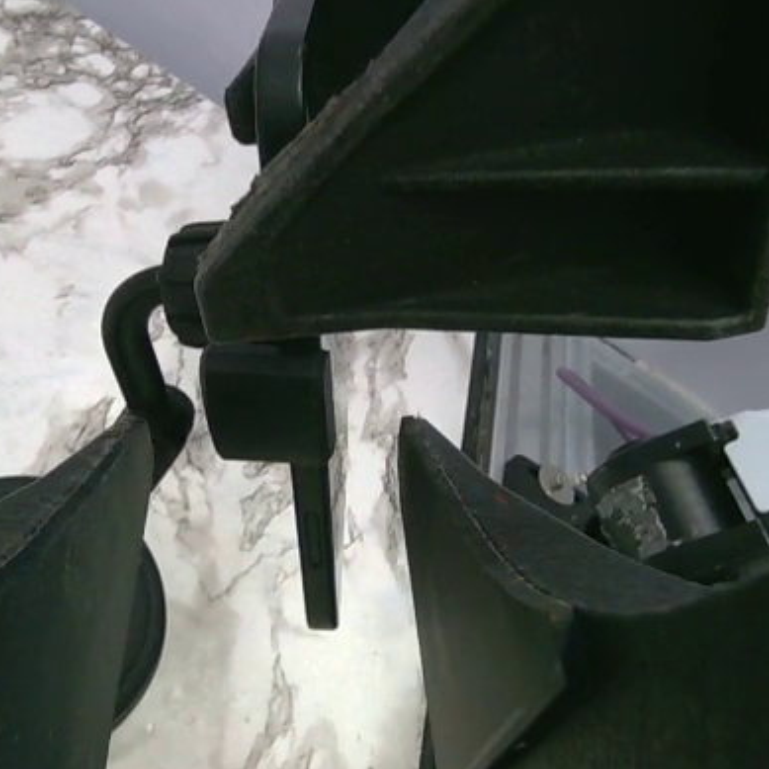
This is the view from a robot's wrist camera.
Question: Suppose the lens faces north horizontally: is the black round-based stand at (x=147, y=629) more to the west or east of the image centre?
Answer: West.

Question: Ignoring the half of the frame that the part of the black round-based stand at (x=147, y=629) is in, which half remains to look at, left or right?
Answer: Right.

